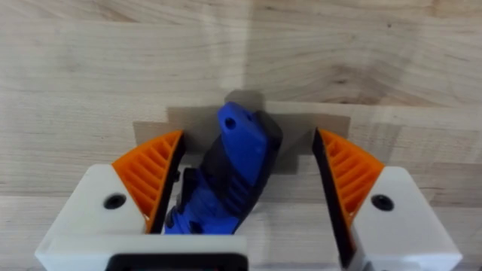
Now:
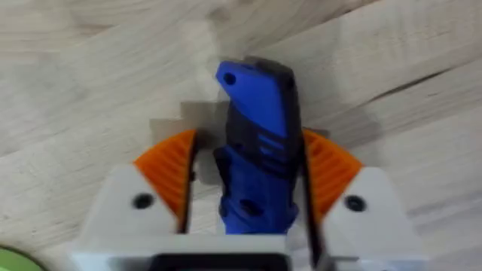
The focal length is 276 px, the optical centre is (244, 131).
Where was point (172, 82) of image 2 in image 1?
[171, 94]
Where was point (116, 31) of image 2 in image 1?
[137, 27]
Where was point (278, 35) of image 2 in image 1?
[282, 96]
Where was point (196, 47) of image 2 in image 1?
[208, 75]
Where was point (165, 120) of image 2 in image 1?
[147, 123]
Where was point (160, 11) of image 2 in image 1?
[189, 30]
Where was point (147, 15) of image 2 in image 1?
[175, 27]
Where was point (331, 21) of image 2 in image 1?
[328, 104]
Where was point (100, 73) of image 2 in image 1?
[102, 56]
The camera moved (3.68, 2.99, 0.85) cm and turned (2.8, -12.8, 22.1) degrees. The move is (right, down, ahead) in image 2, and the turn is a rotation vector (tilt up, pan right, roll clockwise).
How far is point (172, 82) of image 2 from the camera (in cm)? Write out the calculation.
Match in image 1: (171, 94)
Lens distortion: small
Corrected for the turn = (171, 94) rotated by (-2.8, 12.8, -22.1) degrees = (227, 126)
Disparity in x = 227 − 172 = 55 px
Pixels from centre = 227 − 244 = -17 px
Depth = (focal length × move right − pixels from centre × move ahead) / disparity = (276 × 3.68 − (-17) × 0.85) / 55 = (1015.68 − (-14.45)) / 55 = 1030.13 / 55 = 18.7 cm
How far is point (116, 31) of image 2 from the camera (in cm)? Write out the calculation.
Match in image 1: (137, 27)
Lens distortion: small
Corrected for the turn = (137, 27) rotated by (-2.8, 12.8, -22.1) degrees = (177, 81)
Disparity in x = 177 − 116 = 61 px
Pixels from centre = 177 − 244 = -67 px
Depth = (focal length × move right − pixels from centre × move ahead) / disparity = (276 × 3.68 − (-67) × 0.85) / 61 = (1015.68 − (-56.95)) / 61 = 1072.63 / 61 = 17.6 cm
